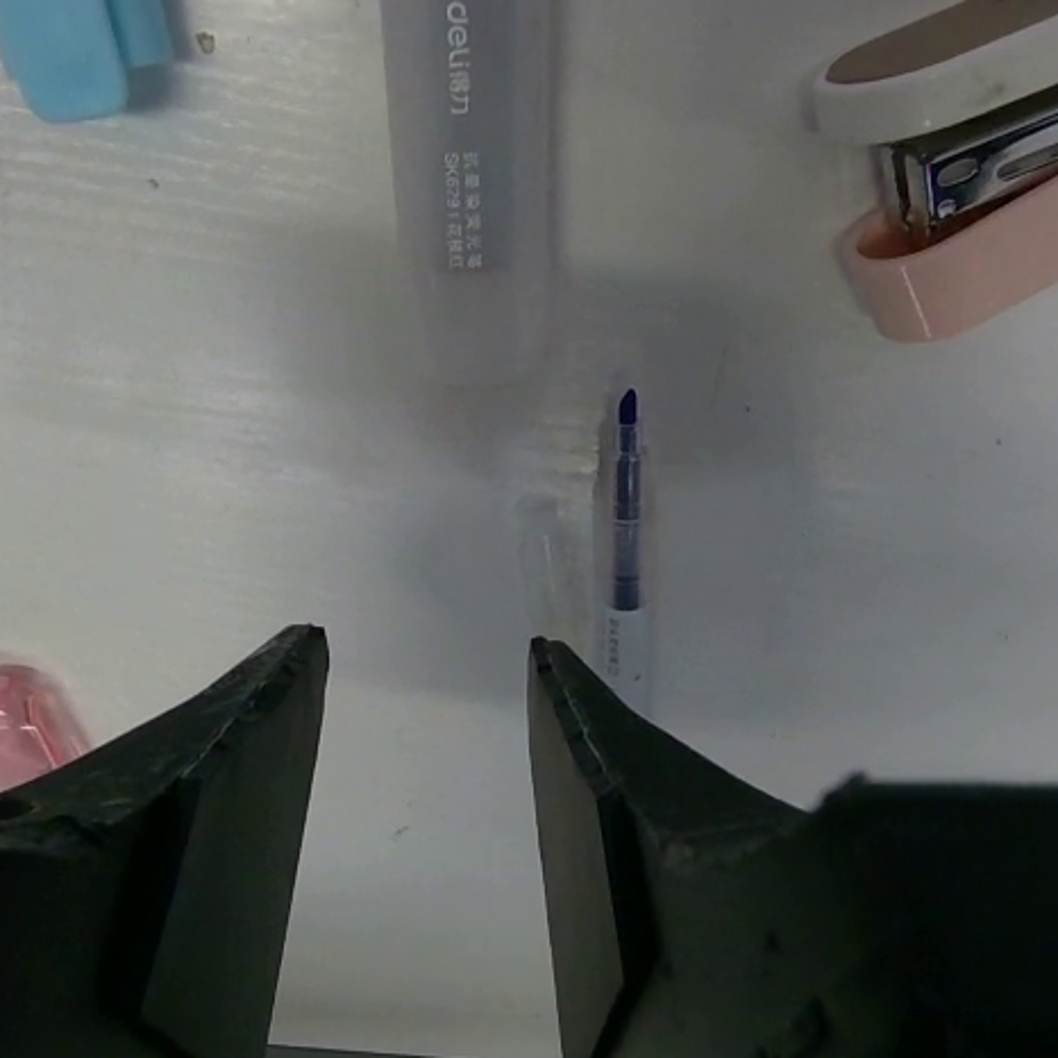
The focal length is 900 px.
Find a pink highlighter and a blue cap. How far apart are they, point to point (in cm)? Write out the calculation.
Pink highlighter: at (14, 725), depth ≈ 19.6 cm
Blue cap: at (71, 51), depth ≈ 12.0 cm
Difference across the image ≈ 11.6 cm
Depth difference = 19.6 − 12.0 = 7.6 cm
Total distance = √(difference across the image² + depth difference²) = √(11.6² + 7.6²) = 13.9 cm
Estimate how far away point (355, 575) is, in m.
0.18
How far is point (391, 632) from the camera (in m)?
0.19
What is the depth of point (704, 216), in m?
0.15
